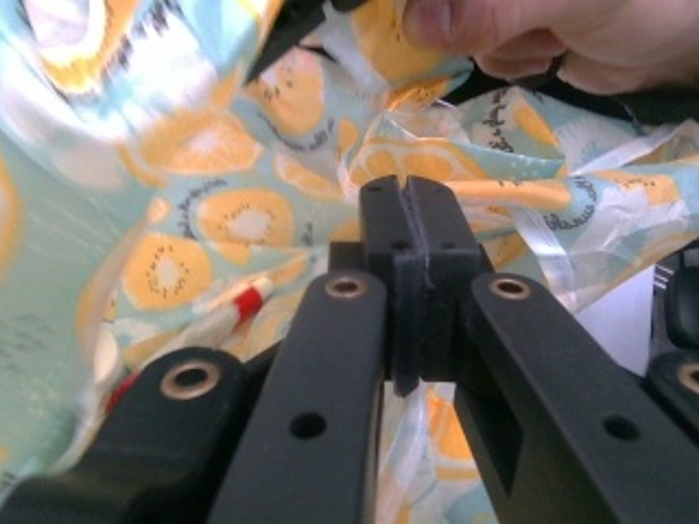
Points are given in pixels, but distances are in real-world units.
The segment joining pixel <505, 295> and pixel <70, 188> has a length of 8.3 cm.
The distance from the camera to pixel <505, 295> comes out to 8.0 cm.
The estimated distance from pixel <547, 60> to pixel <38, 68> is 15.3 cm.
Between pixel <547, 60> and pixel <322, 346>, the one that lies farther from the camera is pixel <547, 60>.
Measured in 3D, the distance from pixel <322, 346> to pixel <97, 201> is 5.8 cm.
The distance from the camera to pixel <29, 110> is 8.5 cm.
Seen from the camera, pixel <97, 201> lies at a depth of 9.5 cm.
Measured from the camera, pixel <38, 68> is 8.5 cm away.
